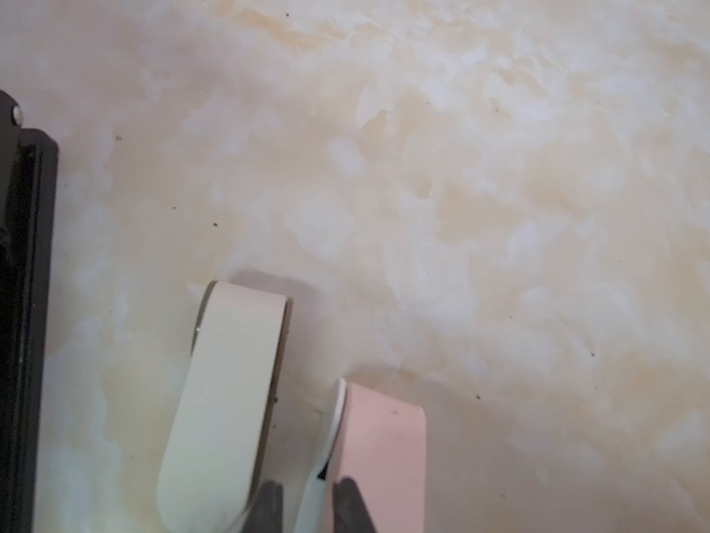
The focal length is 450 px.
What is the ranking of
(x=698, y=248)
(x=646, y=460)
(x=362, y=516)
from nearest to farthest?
(x=362, y=516), (x=646, y=460), (x=698, y=248)

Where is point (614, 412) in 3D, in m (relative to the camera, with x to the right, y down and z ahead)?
(0.091, 0.048, 0.172)

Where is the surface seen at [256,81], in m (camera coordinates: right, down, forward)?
(-0.042, -0.072, 0.181)

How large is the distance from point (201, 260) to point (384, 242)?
0.068m

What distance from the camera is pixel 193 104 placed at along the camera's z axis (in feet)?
0.566

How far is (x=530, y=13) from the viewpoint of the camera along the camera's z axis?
221 mm

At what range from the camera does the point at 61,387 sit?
136 mm

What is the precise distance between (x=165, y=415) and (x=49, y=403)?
0.121 feet

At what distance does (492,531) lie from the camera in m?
0.152

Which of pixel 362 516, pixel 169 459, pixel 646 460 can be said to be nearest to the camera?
pixel 362 516

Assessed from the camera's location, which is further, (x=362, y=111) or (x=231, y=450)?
(x=362, y=111)

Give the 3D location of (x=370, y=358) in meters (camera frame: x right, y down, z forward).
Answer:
(0.004, 0.030, 0.159)

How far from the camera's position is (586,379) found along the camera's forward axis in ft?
0.569

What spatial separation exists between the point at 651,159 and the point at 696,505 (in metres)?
0.127

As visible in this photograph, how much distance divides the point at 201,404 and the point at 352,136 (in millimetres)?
116

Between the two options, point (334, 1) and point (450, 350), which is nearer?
point (450, 350)

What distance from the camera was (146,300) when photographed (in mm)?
149

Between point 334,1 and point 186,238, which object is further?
point 334,1

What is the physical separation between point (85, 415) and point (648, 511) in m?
0.188

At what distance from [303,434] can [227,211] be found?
0.258 feet

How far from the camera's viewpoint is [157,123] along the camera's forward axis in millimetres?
167

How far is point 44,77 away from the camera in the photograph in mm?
163

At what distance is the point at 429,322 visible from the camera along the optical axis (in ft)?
0.549
